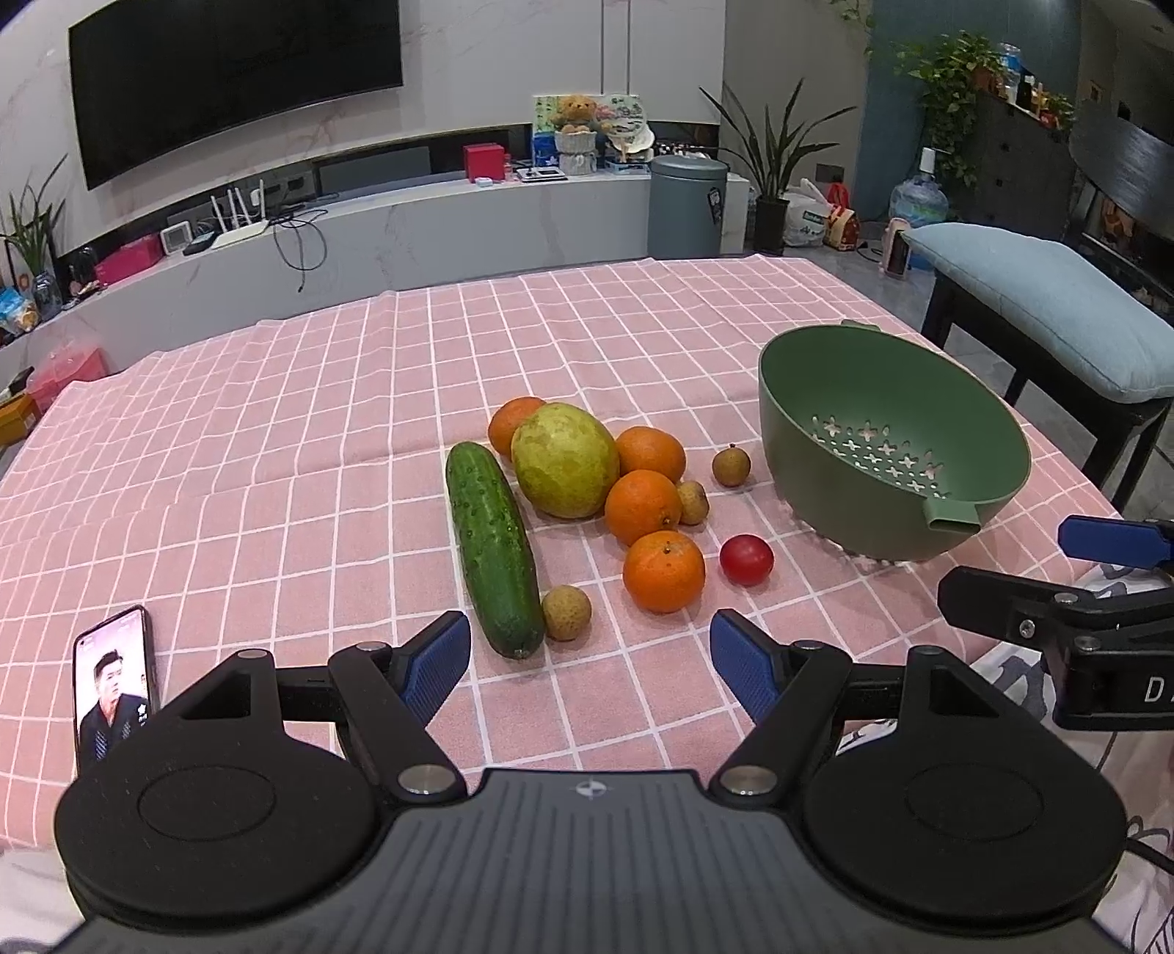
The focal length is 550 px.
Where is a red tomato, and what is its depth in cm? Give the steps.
Pixel: (747, 558)
Endpoints: (746, 534), (746, 587)
Size in the image = 587 - 534 = 53 px
True size ≈ 2.9 cm
Distance from the camera = focal length * true size / size in the image = 550 * 2.9 / 53 = 30.1 cm
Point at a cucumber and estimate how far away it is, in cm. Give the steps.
Pixel: (494, 544)
Endpoints: (459, 559), (528, 541)
Size in the image = sqrt((528 - 459)^2 + (559 - 541)^2) = 71 px
True size ≈ 3.8 cm
Distance from the camera = focal length * true size / size in the image = 550 * 3.8 / 71 = 29.4 cm
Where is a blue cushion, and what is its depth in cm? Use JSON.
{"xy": [1043, 294], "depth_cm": 48.7}
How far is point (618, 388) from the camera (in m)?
0.46
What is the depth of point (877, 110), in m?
1.79
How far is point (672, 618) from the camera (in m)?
0.28
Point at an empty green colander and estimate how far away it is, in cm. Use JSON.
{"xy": [892, 448], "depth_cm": 36.9}
